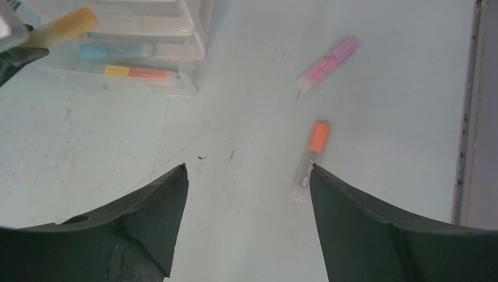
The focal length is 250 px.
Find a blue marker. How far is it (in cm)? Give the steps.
Pixel: (92, 51)
Opposite edges: (79, 51), (154, 50)
Size in pixels = √((154 − 79)² + (51 − 50)²) = 75 px
True size ≈ 11.9 cm
Distance from the camera = focal length × true size ÷ size in pixels = 250 × 11.9 ÷ 75 = 39.7 cm
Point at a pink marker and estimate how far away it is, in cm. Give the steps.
Pixel: (329, 63)
Opposite edges: (299, 88), (355, 40)
Size in pixels = √((355 − 299)² + (88 − 40)²) = 74 px
True size ≈ 11.7 cm
Distance from the camera = focal length × true size ÷ size in pixels = 250 × 11.7 ÷ 74 = 39.5 cm
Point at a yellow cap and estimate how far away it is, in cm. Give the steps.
Pixel: (75, 23)
Opposite edges: (57, 31), (94, 14)
Size in pixels = √((94 − 57)² + (31 − 14)²) = 41 px
True size ≈ 4.8 cm
Distance from the camera = focal length × true size ÷ size in pixels = 250 × 4.8 ÷ 41 = 29.3 cm
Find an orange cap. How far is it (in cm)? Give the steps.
Pixel: (317, 143)
Opposite edges: (314, 151), (323, 122)
Size in pixels = √((323 − 314)² + (151 − 122)²) = 30 px
True size ≈ 4.6 cm
Distance from the camera = focal length × true size ÷ size in pixels = 250 × 4.6 ÷ 30 = 38.3 cm
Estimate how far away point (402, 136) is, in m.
0.37
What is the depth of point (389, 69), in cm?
39.8
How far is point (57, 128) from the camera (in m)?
0.41
